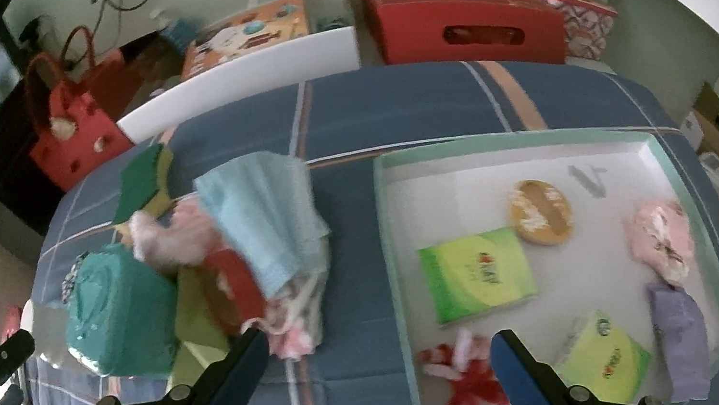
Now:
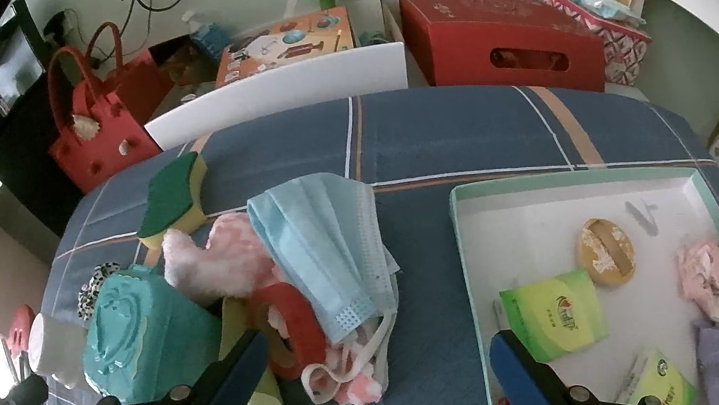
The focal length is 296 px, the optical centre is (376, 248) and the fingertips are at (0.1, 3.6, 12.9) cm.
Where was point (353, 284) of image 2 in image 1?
[279, 245]
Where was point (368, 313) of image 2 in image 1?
[292, 270]
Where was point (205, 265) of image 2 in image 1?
[164, 239]
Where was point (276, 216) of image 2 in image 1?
[218, 191]
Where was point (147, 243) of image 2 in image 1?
[120, 229]
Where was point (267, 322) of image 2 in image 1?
[216, 285]
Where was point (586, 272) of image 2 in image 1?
[512, 230]
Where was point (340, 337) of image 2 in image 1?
[272, 293]
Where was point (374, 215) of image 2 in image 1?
[308, 186]
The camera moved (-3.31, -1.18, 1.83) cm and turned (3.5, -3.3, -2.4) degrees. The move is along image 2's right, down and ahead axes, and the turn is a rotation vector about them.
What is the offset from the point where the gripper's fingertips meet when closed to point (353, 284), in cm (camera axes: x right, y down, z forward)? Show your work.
In image 1: (279, 245)
Lens distortion: small
With the camera's turn undone = (279, 245) rotated by (-3.5, 3.3, 2.4) degrees = (297, 259)
Shift in x = 297 - 353 = -56 px
Pixels from centre = 297 - 376 = -79 px
Depth = (focal length × move right - pixels from centre × move ahead) / shift = (296 × (-3.31) - (-79) × 1.83) / (-56) = (-979.76 - (-144.57)) / (-56) = -835.19 / (-56) = 14.9 cm
Right of the camera = (x - centre x) × depth / focal length = (353 - 376) × 14.9 / 296 = -1.2 cm
Down from the camera = (y - centre y) × depth / focal length = (284 - 248) × 14.9 / 296 = 1.8 cm
Offset = (right, down, depth) - fingertips = (-1.2, 1.8, 14.9) - (0.1, 3.6, 12.9) = (-1.3, -1.8, 2.0) cm
Between the fingers? no
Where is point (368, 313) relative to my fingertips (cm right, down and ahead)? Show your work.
In image 1: (292, 270)
Lens distortion: small
With the camera's turn undone = (292, 270) rotated by (-3.5, 3.3, 2.4) degrees = (308, 285)
Shift in x = 308 - 368 = -60 px
Pixels from centre = 308 - 376 = -68 px
Depth = (focal length × move right - pixels from centre × move ahead) / shift = (296 × (-3.31) - (-68) × 1.83) / (-60) = (-979.76 - (-124.44)) / (-60) = -855.32 / (-60) = 14.3 cm
Right of the camera = (x - centre x) × depth / focal length = (368 - 376) × 14.3 / 296 = -0.4 cm
Down from the camera = (y - centre y) × depth / focal length = (313 - 248) × 14.3 / 296 = 3.1 cm
Offset = (right, down, depth) - fingertips = (-0.4, 3.1, 14.3) - (0.1, 3.6, 12.9) = (-0.5, -0.5, 1.4) cm
Between the fingers? maybe
